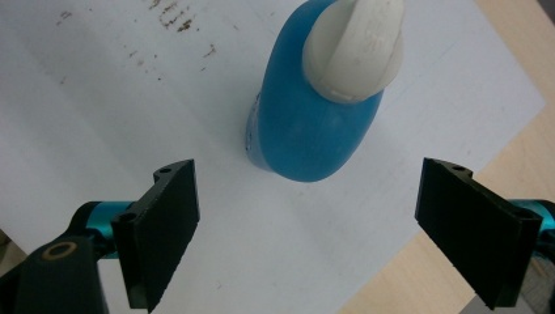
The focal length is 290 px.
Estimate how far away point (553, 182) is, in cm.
34.9
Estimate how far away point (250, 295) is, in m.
0.276
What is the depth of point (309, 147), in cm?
11.9
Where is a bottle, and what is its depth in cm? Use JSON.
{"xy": [334, 63], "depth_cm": 9.0}
